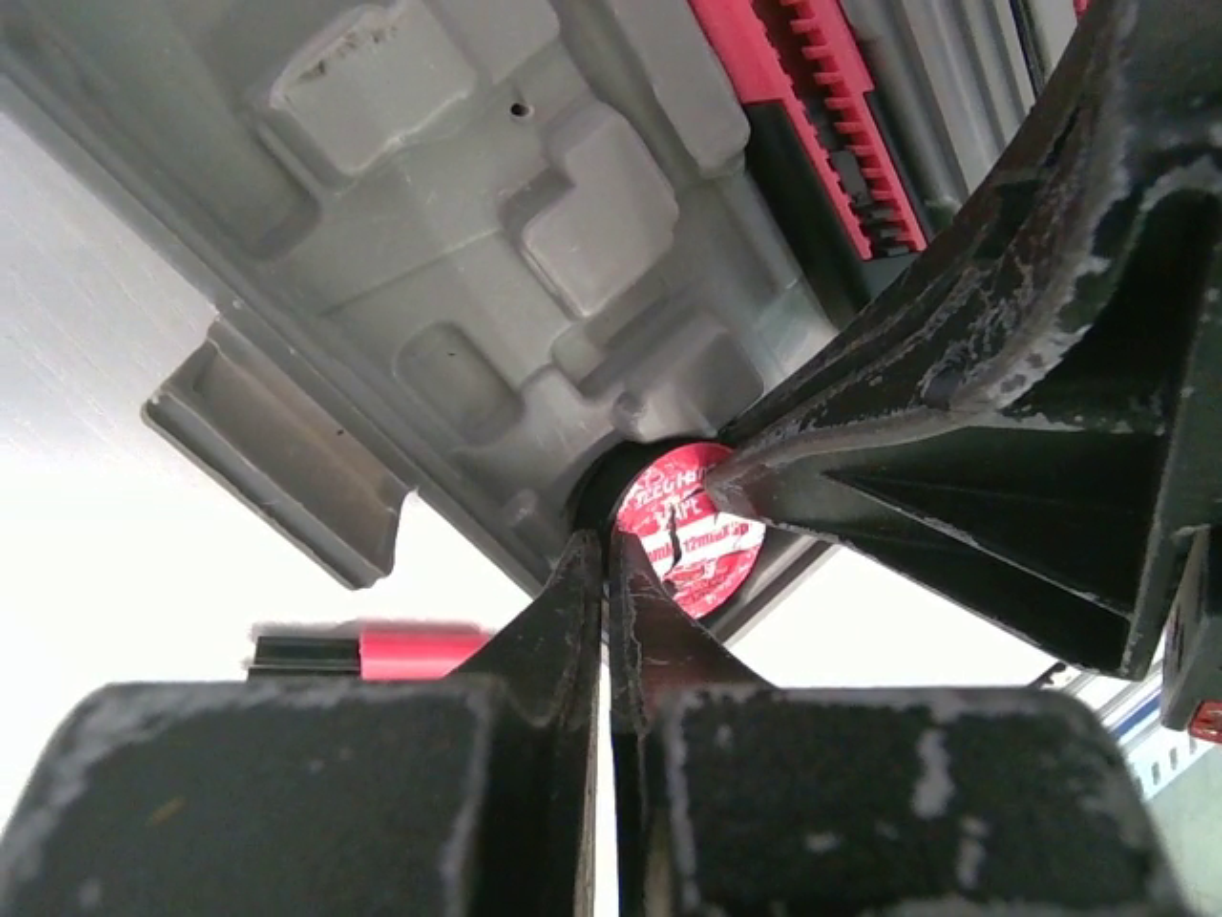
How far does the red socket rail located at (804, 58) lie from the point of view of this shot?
Around 13.1 cm.
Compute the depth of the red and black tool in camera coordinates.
Maybe 16.1 cm.
